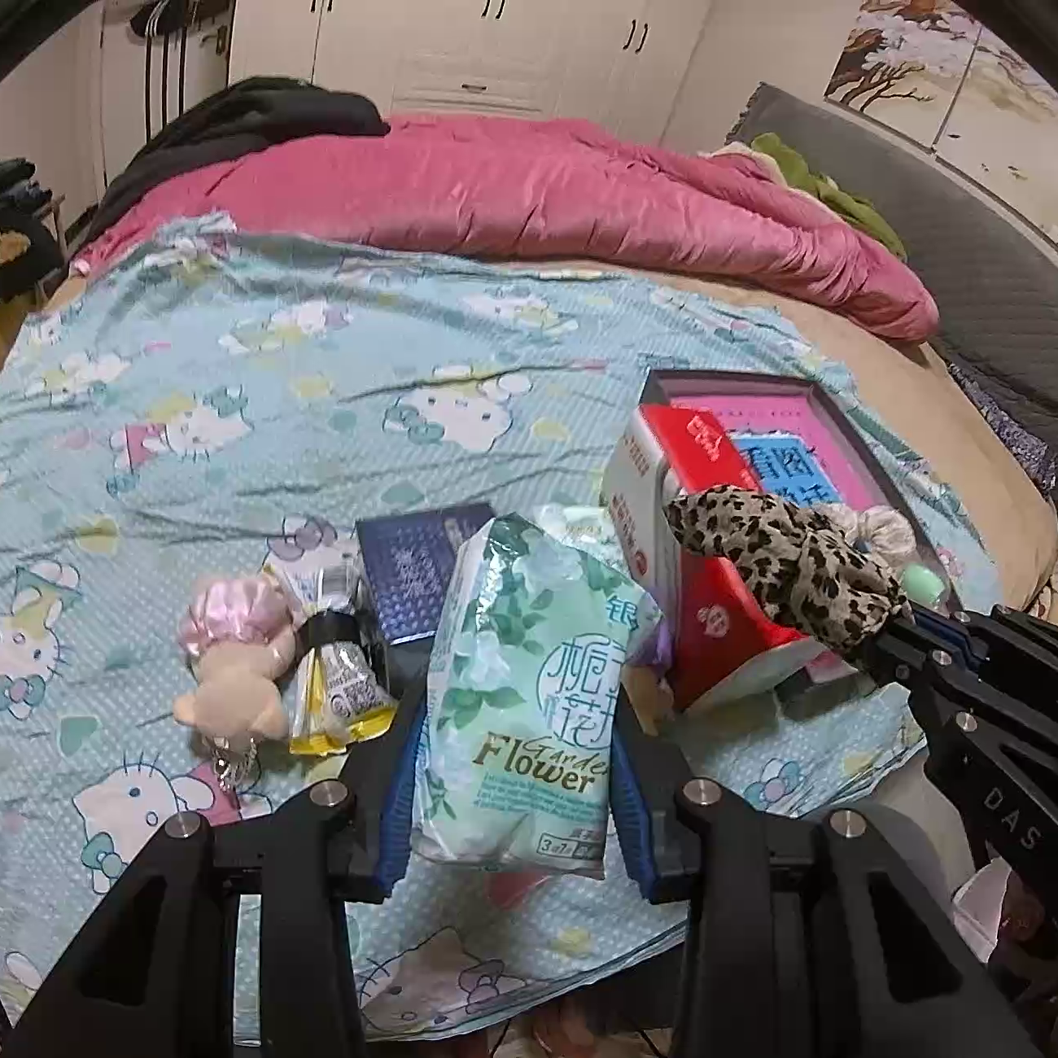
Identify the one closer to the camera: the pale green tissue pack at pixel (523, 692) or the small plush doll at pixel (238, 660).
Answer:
The pale green tissue pack.
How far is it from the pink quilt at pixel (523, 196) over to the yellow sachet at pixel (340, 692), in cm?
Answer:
62 cm.
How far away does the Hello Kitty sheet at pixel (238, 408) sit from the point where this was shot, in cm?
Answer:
32 cm.
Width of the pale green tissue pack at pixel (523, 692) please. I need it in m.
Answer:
0.04 m.
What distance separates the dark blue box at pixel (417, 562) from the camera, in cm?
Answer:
23 cm.
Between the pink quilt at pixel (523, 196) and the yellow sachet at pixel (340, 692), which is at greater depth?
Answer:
The pink quilt.
